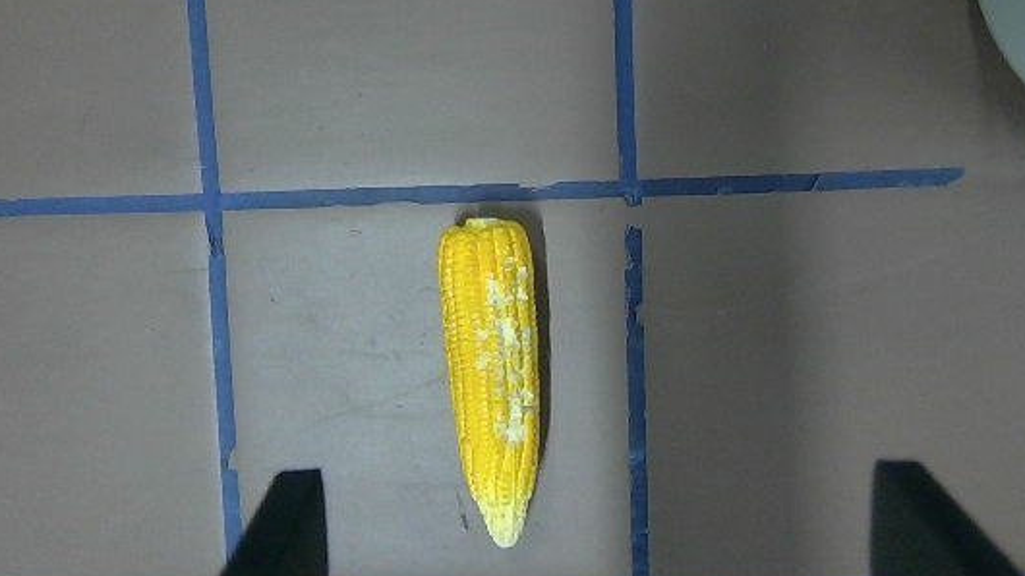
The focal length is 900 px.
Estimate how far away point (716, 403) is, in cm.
51.9
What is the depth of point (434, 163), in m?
0.512
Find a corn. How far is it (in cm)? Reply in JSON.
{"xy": [484, 254], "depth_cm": 47.3}
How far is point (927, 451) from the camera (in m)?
0.517
